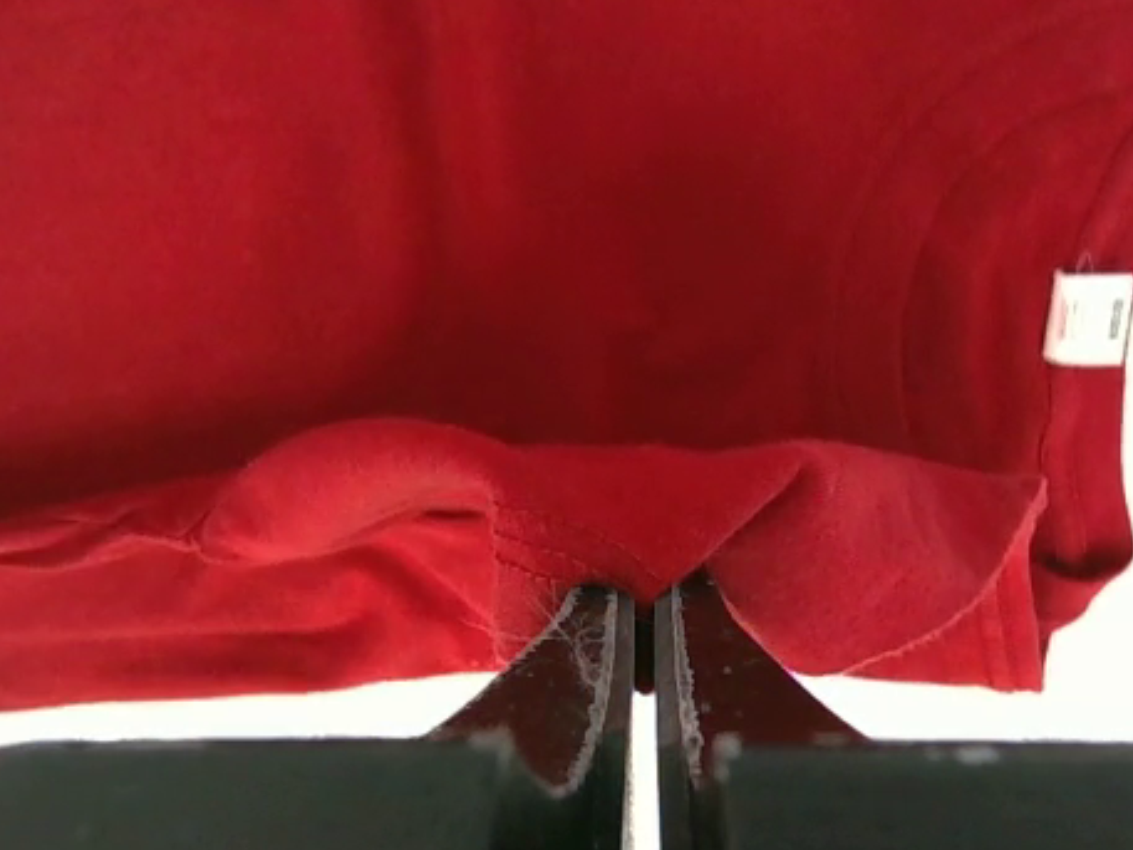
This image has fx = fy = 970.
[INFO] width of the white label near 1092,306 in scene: 2 cm
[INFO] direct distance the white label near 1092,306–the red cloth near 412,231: 19 cm
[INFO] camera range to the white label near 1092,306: 27 cm
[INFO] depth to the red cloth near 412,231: 25 cm
